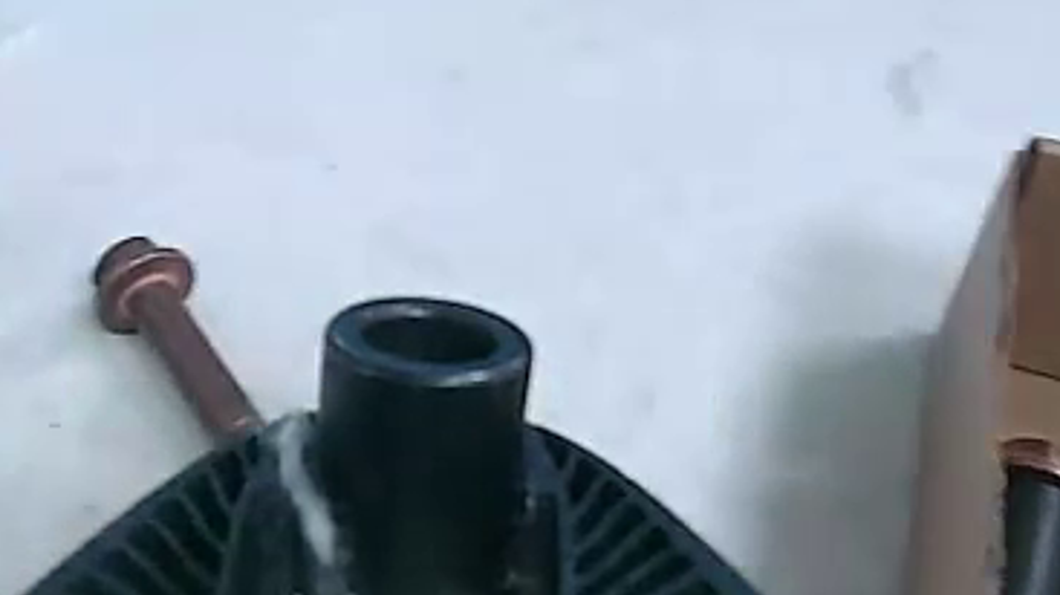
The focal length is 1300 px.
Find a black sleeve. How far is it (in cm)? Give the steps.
Pixel: (423, 391)
Opposite edges: (304, 509), (521, 518)
Size in the image = √((521 - 304)² + (518 - 509)²) = 217 px
True size ≈ 2.1 cm
Depth = focal length × true size / size in the image = 1300 × 2.1 / 217 = 12.6 cm
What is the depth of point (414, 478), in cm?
11.8
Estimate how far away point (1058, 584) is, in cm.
20.9
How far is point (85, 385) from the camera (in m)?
0.241
